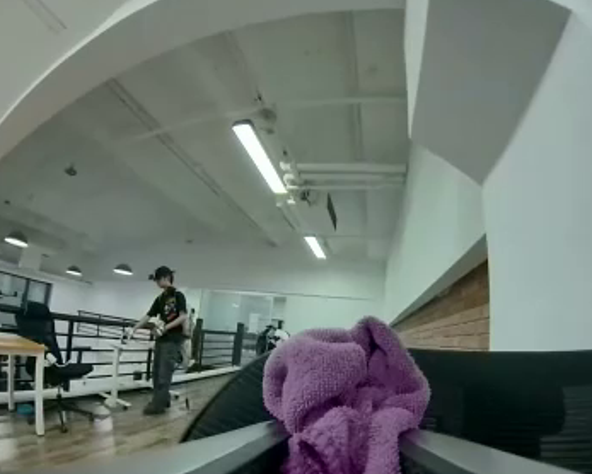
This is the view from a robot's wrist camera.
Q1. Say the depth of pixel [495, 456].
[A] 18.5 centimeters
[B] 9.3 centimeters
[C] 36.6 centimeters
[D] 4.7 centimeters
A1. D

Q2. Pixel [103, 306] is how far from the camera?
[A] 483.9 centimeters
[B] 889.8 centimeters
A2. A

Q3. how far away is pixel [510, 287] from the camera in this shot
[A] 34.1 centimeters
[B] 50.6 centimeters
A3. A

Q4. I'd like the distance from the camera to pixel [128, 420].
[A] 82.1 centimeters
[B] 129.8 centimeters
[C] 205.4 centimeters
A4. C

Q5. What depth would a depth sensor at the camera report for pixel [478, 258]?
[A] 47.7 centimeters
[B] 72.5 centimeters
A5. B

